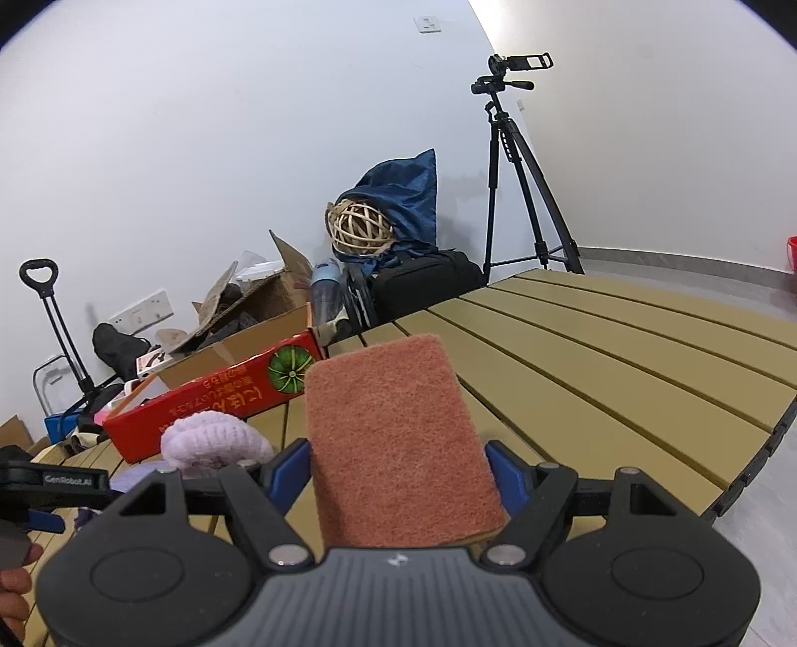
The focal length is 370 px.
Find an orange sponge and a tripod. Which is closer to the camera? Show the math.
Orange sponge: at (399, 464), depth ≈ 12.6 cm
Tripod: at (502, 124), depth ≈ 85.4 cm
Comparison: 12.6 < 85.4
Answer: orange sponge
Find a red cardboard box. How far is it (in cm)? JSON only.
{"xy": [267, 380], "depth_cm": 42.2}
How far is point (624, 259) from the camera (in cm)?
215.4
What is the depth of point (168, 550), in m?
0.049
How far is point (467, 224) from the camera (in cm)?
122.3
